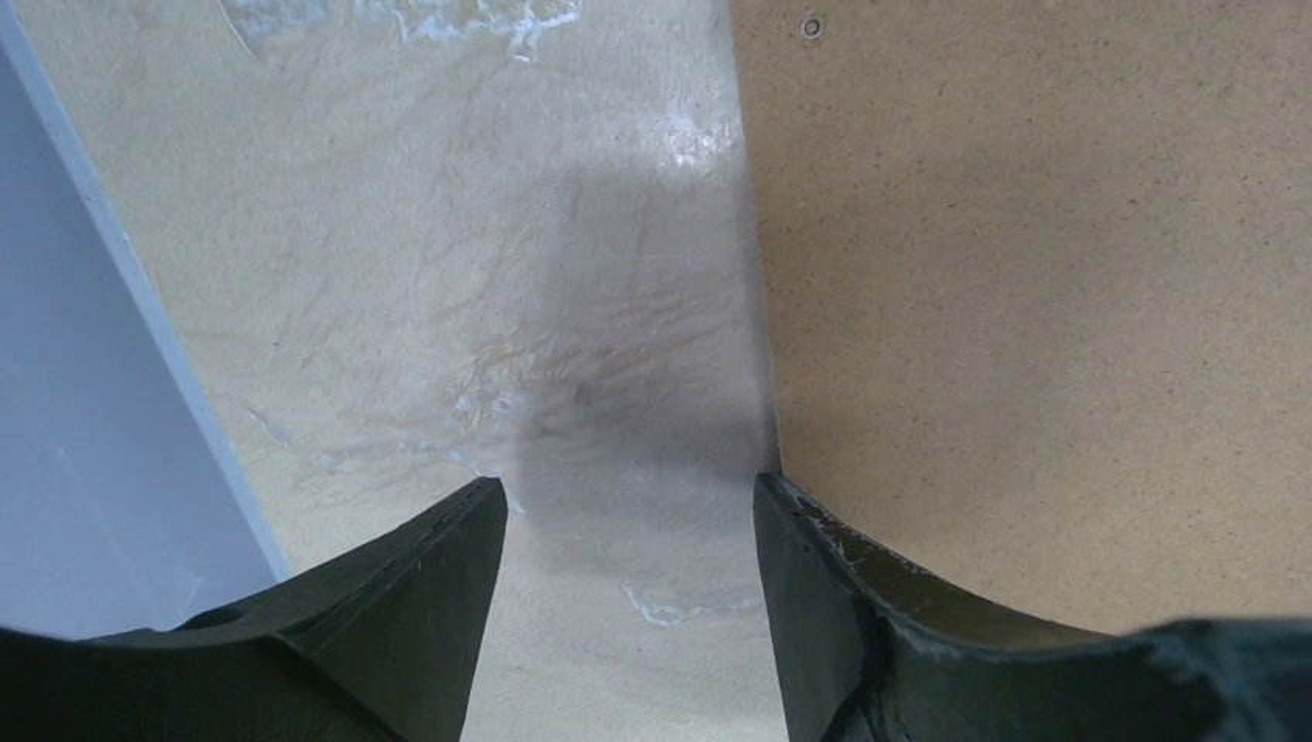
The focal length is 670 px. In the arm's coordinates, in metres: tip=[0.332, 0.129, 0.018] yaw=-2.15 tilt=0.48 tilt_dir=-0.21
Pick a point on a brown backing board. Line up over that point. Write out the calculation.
Brown backing board: pixel (1031, 158)
Going straight down, the gripper lands at: (639, 470)
Error right in the image: about 0.071 m
Error up in the image: about 0.072 m
Image right, in the arm's axes = (cos(yaw), sin(yaw)) = (cos(-2.15), sin(-2.15)) = (-0.547, -0.837)
Image up, in the arm's axes = (-sin(yaw), cos(yaw)) = (0.837, -0.547)
Move = error right * image right + error up * image up = 0.071 * (-0.547, -0.837) + 0.072 * (0.837, -0.547) = (0.021, -0.099) m
Goal = tip + move = (0.332, 0.129) + (0.021, -0.099) = (0.353, 0.030) m
Distance to move = sqrt(0.021^2 + (-0.099)^2) = 0.101 m
Already lined up (within 0.02 m)? 0.101 >= 0.02, so no
